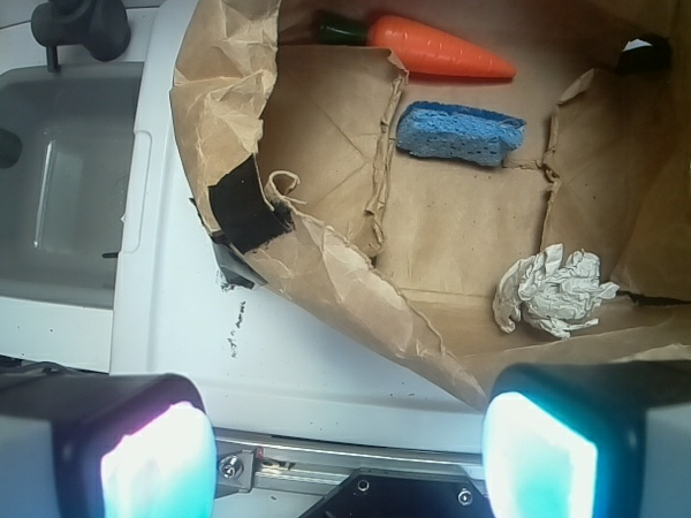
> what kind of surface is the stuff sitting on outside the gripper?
there's a white countertop with a grey sink set into it.
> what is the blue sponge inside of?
a brown paper bag
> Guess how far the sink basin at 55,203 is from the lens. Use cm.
30.5
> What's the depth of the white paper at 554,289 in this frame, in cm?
18.2
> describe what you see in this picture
a robot gripper with two glowing fingertips is over an open brown paper bag holding a carrot, a blue sponge and a crumpled piece of white paper, with a grey sink off to the left.
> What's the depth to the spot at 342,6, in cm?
23.1
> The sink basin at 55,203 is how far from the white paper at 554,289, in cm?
37.5
